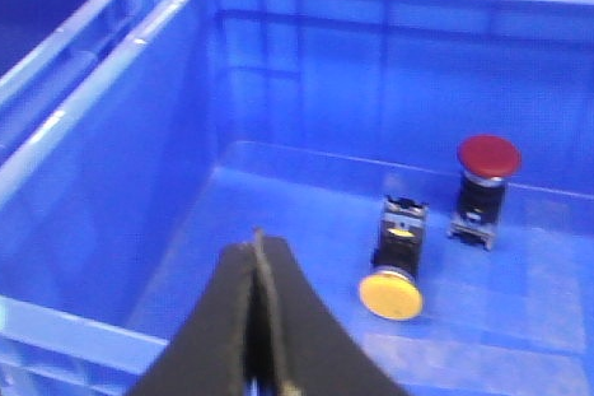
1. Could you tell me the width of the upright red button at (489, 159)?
3.9 centimeters.
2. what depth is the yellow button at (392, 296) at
39.5 centimeters.
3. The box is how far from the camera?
22.5 centimeters.
